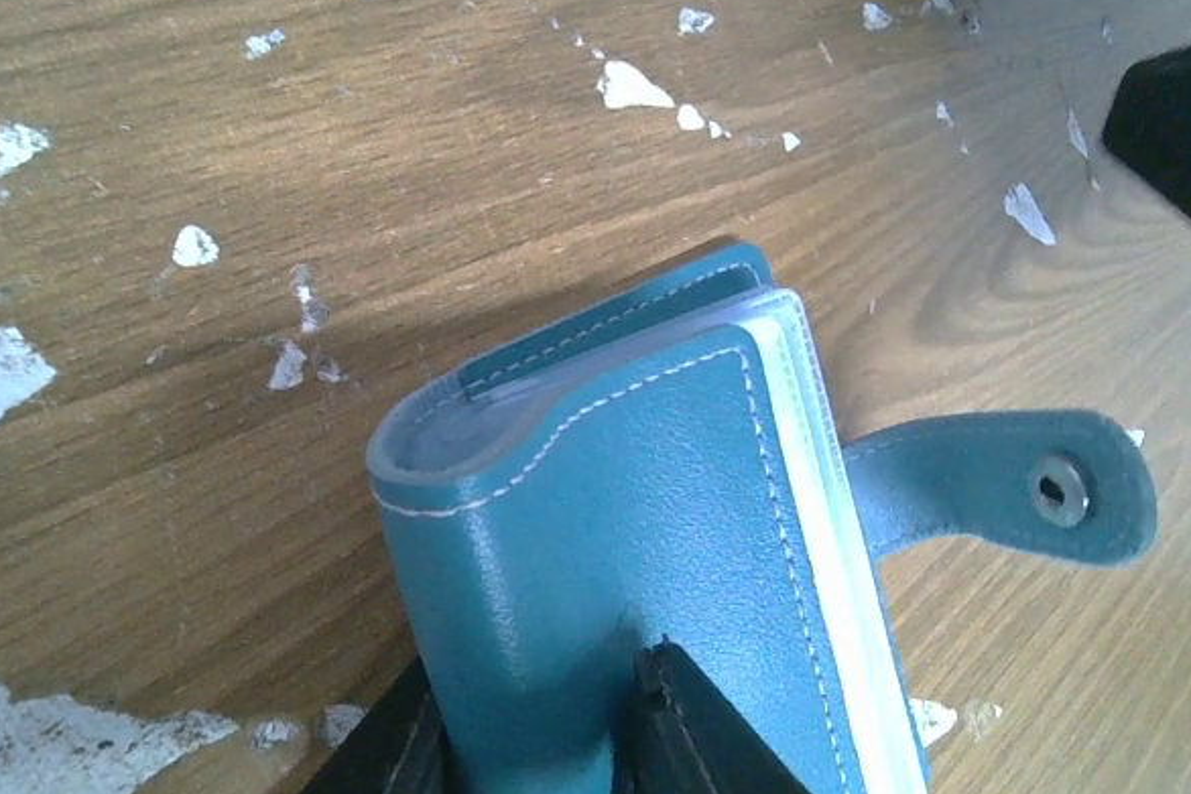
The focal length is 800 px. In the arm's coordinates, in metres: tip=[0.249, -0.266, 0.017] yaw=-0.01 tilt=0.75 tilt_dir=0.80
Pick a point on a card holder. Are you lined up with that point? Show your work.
Card holder: pixel (622, 480)
Where the gripper would land if lowered vertically: (548, 702)
Error right in the picture ≈ 0.002 m
Error up in the picture ≈ 0.026 m
Picture right, in the arm's axes = (cos(yaw), sin(yaw)) = (cos(-0.01), sin(-0.01)) = (1.000, -0.010)
Picture up, in the arm's axes = (-sin(yaw), cos(yaw)) = (0.010, 1.000)
Move = error right · picture right + error up · picture up = 0.002 · (1.000, -0.010) + 0.026 · (0.010, 1.000) = (0.002, 0.026) m
Target = tip + move = (0.249, -0.266) + (0.002, 0.026) = (0.251, -0.240) m
Distance to move = √(0.002² + 0.026²) = 0.026 m
Lined up (within 0.02 m)? 0.026 ≥ 0.02, so no
